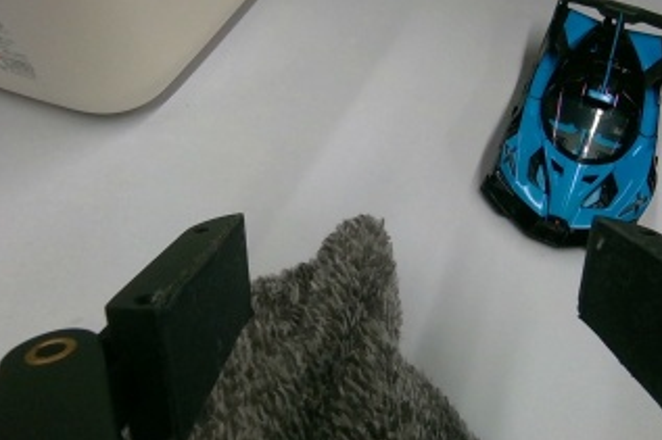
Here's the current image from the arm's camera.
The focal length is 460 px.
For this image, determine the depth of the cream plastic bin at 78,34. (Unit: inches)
Maybe 6.8 in.
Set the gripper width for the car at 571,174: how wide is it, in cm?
Roughly 6.6 cm.
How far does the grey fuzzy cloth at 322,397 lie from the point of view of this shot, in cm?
Depth: 11.6 cm.
